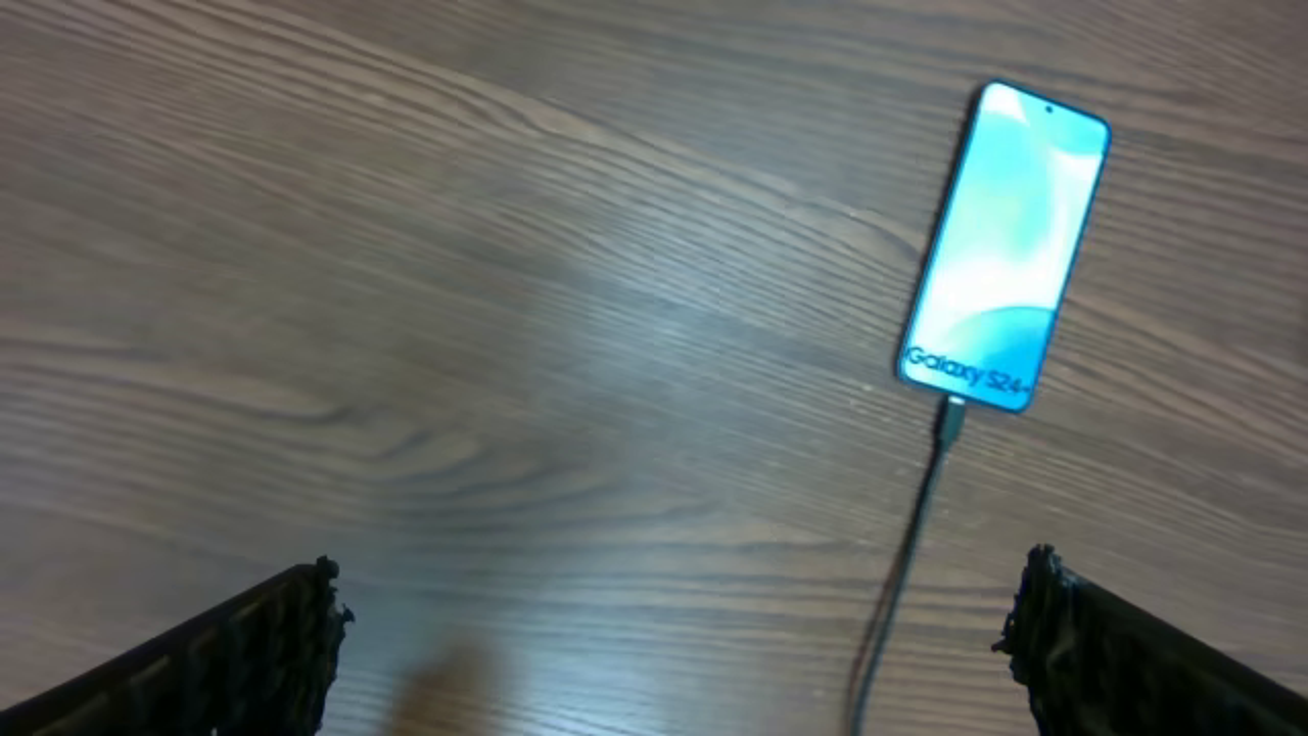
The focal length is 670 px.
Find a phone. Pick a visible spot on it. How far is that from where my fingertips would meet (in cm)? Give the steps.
Where the fingertips would meet: pixel (649, 604), depth ≈ 9.5 cm
Phone: pixel (977, 334), depth ≈ 33.7 cm
Forward = object depth - fingertip depth = 33.7 - 9.5 = 24.2 cm
Right of the fingertips ≈ 16.5 cm
Down from the fingertips ≈ -5.2 cm
Distance = √(forward² + right² + down²) = √(24.2² + 16.5² + (-5.2)²) = 29.7 cm
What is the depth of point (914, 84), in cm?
33.3
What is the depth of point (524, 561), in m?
0.322
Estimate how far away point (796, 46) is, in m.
0.324
